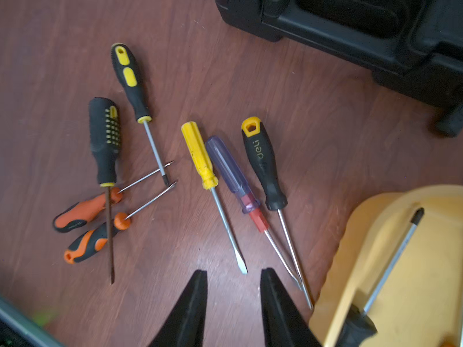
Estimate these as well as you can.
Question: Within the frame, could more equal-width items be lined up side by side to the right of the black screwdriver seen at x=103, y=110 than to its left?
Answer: Yes

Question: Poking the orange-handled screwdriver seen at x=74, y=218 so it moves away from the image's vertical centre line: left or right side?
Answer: Right

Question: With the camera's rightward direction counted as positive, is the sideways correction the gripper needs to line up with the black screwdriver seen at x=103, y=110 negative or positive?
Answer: Negative

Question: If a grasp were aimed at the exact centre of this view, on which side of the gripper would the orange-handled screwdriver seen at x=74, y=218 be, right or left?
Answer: Left

